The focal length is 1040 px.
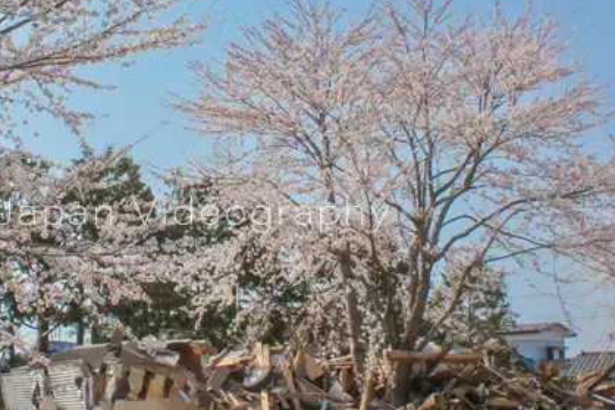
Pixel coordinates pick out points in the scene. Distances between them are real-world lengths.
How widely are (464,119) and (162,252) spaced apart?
9037 millimetres

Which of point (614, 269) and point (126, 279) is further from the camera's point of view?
point (614, 269)

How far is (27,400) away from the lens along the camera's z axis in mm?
14761

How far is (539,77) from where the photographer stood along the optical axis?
19.6 m

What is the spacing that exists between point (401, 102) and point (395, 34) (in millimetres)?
1723

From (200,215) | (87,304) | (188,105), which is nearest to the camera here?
(87,304)

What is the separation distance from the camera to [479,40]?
19.9 meters

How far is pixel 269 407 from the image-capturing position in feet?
56.8

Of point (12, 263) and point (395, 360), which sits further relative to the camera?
point (395, 360)

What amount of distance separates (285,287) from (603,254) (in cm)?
751

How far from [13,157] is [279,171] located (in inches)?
392

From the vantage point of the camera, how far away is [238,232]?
63.6 ft

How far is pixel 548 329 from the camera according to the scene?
5618cm

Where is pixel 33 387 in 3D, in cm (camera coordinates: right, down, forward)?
(-381, 252, 1431)

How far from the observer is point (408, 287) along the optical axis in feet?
61.8

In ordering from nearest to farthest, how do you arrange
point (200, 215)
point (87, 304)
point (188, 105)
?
1. point (87, 304)
2. point (200, 215)
3. point (188, 105)

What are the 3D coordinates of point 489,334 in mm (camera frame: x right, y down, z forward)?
(4212, 2981, 25346)

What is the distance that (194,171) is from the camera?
2066cm

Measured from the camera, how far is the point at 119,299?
10.3 m

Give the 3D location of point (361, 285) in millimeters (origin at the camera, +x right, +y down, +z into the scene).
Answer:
(966, 1460, 19502)

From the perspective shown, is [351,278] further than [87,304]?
Yes

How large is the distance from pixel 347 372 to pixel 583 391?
4.62 meters

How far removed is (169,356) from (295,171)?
20.8 ft
